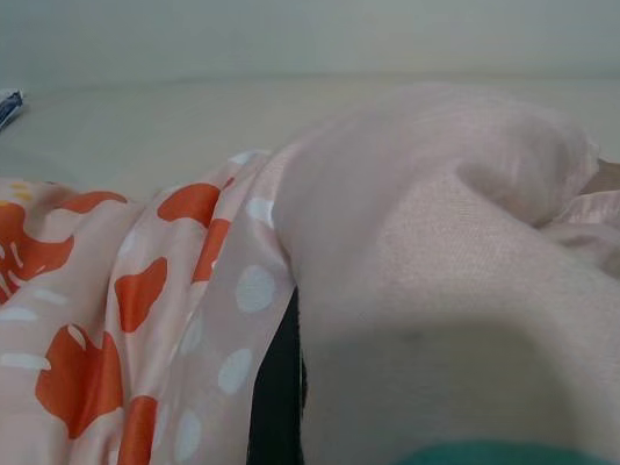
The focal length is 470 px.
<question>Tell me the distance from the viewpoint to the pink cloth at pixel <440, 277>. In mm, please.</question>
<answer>approximately 67 mm</answer>
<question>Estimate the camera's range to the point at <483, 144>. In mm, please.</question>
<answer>approximately 83 mm</answer>
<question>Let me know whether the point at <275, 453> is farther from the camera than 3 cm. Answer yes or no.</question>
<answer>yes</answer>
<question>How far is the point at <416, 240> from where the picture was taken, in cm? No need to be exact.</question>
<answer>approximately 7 cm</answer>
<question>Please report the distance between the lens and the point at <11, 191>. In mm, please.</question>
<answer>approximately 178 mm</answer>
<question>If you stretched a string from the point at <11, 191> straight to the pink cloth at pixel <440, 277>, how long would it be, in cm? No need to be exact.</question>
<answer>approximately 17 cm</answer>
